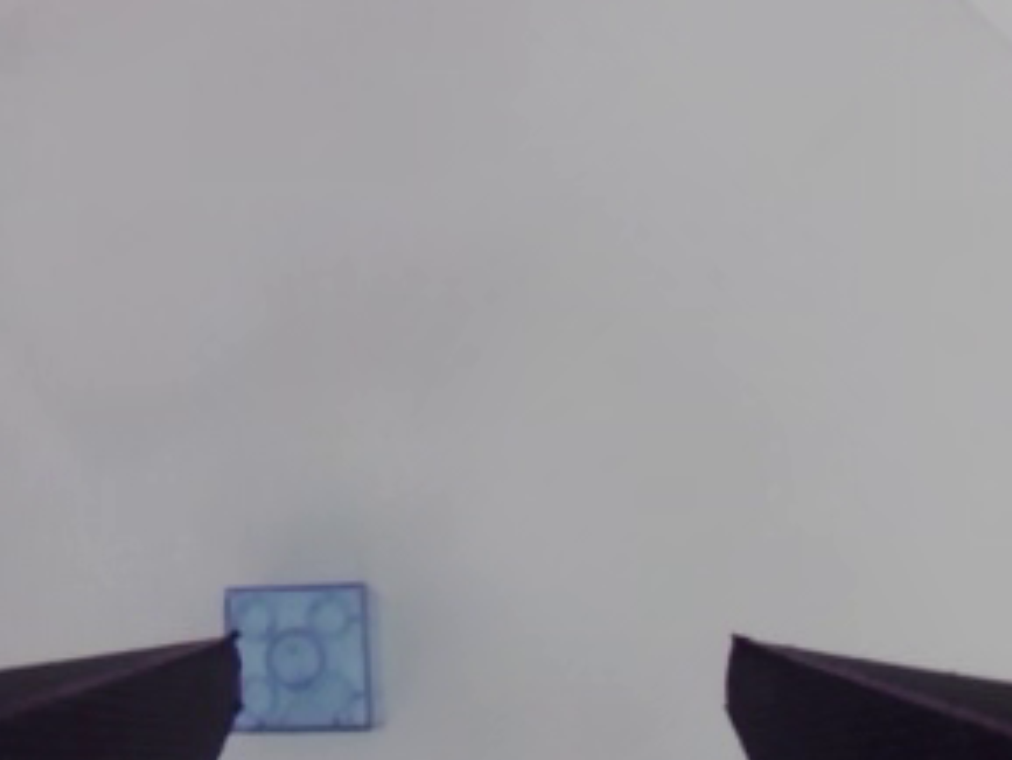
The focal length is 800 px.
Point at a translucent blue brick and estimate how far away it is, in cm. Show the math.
Pixel: (295, 621)
Endpoints: (296, 585), (302, 729)
Span in pixels = sqrt((302 - 296)^2 + (729 - 585)^2) = 144 px
Physical span ≈ 3.0 cm
Depth = focal length * physical span / span in pixels = 800 * 3.0 / 144 = 16.7 cm
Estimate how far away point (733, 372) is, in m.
0.201
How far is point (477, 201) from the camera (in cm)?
21.5
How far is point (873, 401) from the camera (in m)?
0.200
